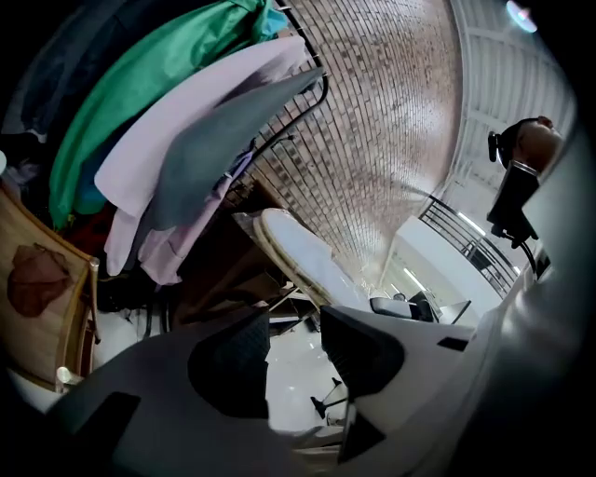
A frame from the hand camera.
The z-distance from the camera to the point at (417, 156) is 132.4 cm.
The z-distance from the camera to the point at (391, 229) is 243.7 cm.
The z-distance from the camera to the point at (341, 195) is 113.0 cm.
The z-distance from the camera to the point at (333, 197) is 110.2 cm.
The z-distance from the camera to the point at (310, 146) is 74.0 cm.
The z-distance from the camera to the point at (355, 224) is 156.8 cm.
